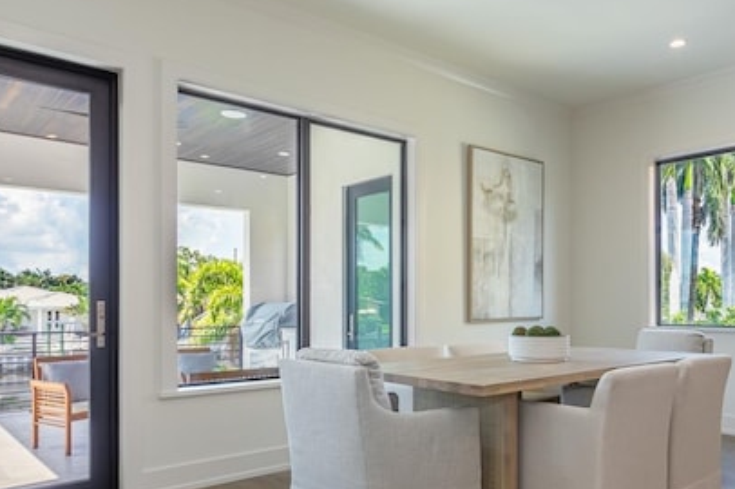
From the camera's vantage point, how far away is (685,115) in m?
5.01

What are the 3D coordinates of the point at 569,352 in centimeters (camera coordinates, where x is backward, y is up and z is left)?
(-317, -57, -108)

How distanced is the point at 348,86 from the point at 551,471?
2.90 m

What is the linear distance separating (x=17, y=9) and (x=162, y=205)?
1.07 metres

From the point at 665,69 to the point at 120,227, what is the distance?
409 cm

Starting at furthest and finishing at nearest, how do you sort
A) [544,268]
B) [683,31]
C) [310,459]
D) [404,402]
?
[544,268] > [683,31] > [404,402] > [310,459]

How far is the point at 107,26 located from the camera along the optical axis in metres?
3.48

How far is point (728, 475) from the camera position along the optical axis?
3349 mm

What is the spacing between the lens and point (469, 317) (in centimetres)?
491

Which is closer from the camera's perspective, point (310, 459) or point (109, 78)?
point (310, 459)

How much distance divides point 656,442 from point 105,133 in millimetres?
3163

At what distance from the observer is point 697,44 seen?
4.31 metres

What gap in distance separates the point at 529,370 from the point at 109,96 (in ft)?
8.59

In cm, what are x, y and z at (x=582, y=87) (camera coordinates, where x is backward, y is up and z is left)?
(-533, 135, -187)

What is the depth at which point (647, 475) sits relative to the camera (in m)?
2.52

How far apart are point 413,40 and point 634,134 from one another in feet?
7.38

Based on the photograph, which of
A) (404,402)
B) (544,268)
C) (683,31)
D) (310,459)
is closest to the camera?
(310,459)

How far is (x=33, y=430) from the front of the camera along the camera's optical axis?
3.24 meters

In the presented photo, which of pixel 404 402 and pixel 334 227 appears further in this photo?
pixel 334 227

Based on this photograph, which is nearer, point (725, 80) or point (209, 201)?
point (209, 201)

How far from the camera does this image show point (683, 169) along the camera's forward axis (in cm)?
507

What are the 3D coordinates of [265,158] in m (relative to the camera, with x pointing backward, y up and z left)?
(-4.21, 0.55, 0.65)

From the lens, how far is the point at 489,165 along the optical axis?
5158mm
